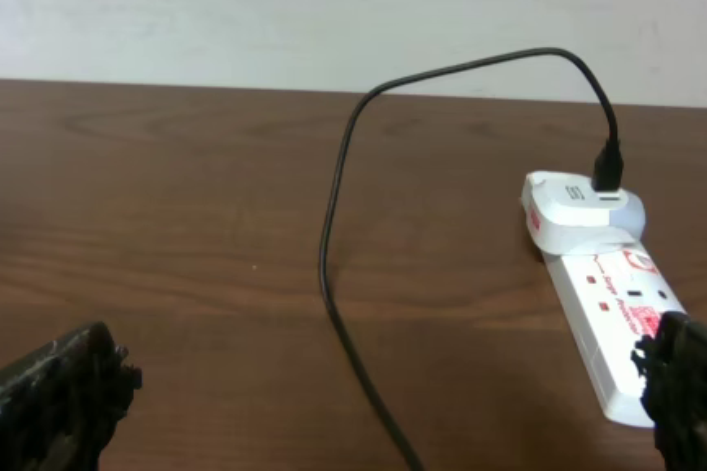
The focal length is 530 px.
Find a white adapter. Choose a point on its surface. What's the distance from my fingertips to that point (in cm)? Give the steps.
Where the fingertips would meet: pixel (372, 369), depth ≈ 9.5 cm
White adapter: pixel (585, 224), depth ≈ 32.6 cm
Ahead = object depth - fingertip depth = 32.6 - 9.5 = 23.1 cm
Right of the fingertips ≈ 13.1 cm
Down from the fingertips ≈ -0.5 cm
Straight-line distance = sqrt(ahead^2 + right^2 + down^2) = sqrt(23.1^2 + 13.1^2 + (-0.5)^2) = 26.6 cm
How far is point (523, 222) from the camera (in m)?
0.404
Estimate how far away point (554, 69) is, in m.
0.598
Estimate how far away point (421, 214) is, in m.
0.410
